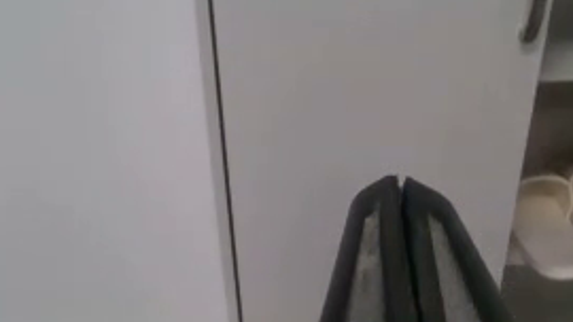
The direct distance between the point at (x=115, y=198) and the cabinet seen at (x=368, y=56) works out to 38 centimetres.
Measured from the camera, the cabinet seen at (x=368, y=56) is 41 centimetres away.
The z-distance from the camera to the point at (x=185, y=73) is 65 centimetres.
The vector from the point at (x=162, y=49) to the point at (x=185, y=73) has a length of 3 centimetres.
